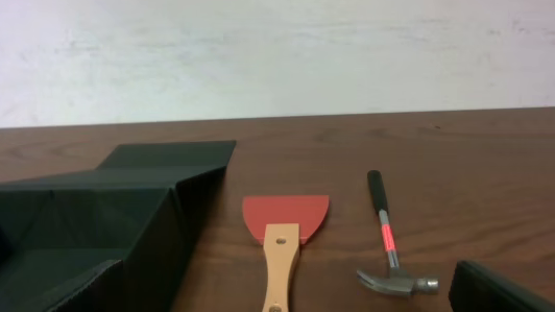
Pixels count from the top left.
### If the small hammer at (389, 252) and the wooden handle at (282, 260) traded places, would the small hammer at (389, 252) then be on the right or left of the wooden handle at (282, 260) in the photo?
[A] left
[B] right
A

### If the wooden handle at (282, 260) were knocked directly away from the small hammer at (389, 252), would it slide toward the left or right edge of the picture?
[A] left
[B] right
A

